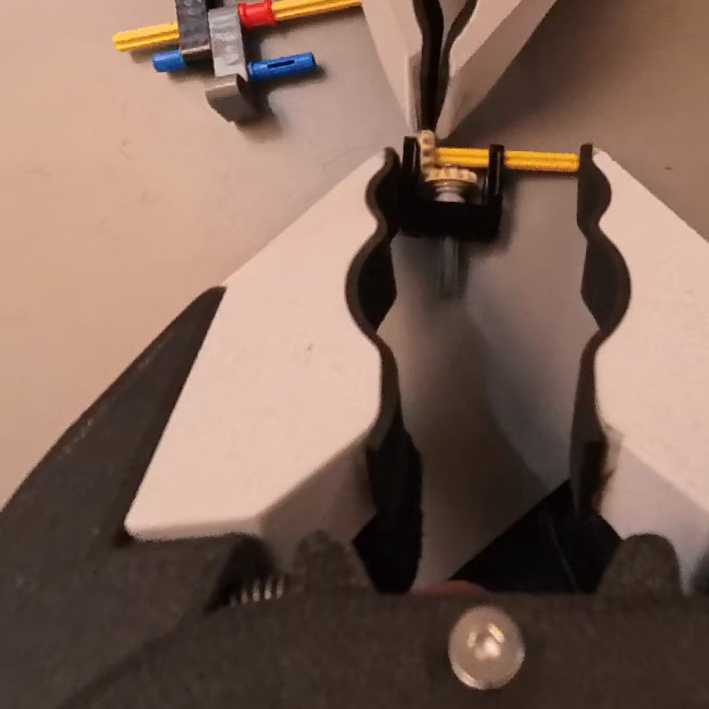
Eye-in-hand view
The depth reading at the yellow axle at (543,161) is 13.6 cm.
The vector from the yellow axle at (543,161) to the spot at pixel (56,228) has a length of 12.2 cm.
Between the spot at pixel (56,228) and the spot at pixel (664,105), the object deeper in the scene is the spot at pixel (56,228).
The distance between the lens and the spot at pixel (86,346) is 16.6 cm.
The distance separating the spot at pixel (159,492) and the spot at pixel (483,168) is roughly 10.0 cm.
